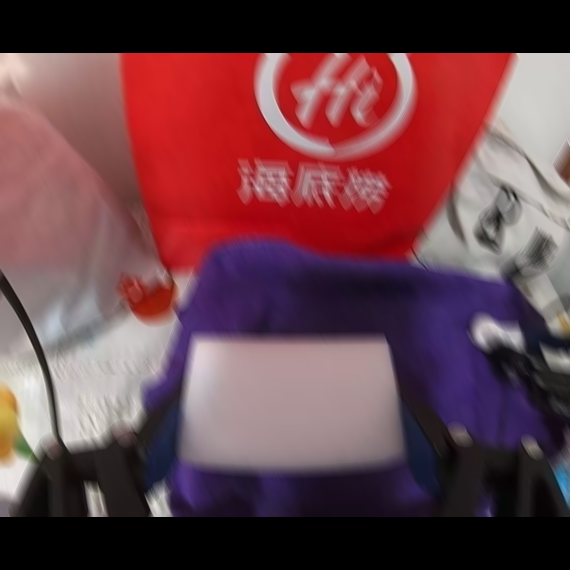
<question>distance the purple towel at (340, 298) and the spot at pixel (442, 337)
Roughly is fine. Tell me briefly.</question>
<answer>Around 0.10 m, point to point.</answer>
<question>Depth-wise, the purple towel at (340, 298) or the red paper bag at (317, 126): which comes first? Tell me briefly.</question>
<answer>the red paper bag</answer>
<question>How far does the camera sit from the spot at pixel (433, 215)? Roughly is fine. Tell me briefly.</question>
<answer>Approximately 0.20 m.</answer>
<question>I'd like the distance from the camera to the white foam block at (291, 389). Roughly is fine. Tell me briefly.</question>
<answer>Somewhere near 0.10 m.</answer>
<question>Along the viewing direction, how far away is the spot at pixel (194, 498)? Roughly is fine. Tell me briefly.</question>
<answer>The depth is 0.10 m.</answer>
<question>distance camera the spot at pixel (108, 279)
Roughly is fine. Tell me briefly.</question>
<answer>Maybe 0.17 m.</answer>
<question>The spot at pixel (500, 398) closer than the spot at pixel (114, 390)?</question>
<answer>no</answer>
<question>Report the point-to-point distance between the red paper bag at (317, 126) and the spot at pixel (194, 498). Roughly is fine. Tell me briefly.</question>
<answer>0.20 m</answer>
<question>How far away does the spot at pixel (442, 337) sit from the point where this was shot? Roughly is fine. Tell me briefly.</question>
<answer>Roughly 0.22 m.</answer>
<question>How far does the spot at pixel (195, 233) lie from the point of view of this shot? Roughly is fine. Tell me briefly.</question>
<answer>Close to 0.19 m.</answer>
